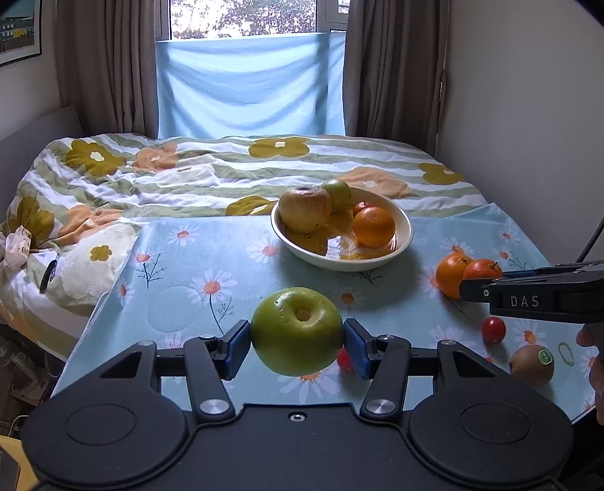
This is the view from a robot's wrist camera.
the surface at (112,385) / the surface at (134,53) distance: 173.0 centimeters
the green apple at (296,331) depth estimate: 13.0 centimeters
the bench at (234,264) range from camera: 36.5 centimeters
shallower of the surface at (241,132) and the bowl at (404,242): the bowl at (404,242)
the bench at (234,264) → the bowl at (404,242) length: 23.0 centimeters
